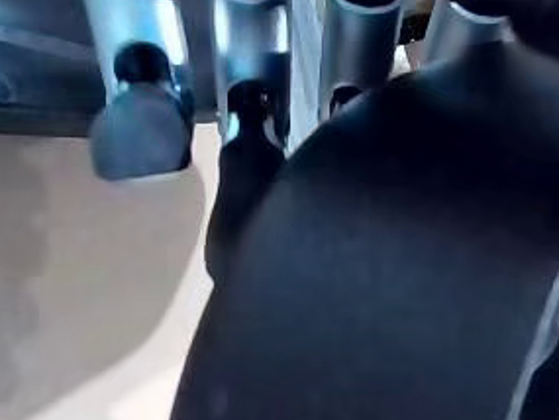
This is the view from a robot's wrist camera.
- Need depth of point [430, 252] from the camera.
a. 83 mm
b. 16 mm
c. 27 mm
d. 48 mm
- a
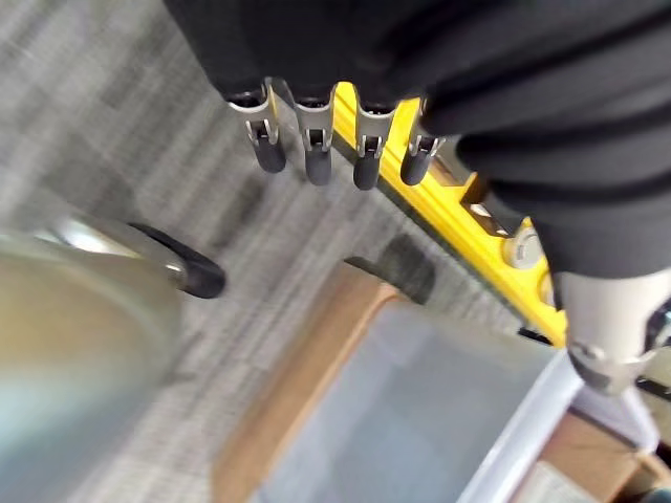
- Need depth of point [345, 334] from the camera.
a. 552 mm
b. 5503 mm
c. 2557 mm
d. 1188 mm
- a
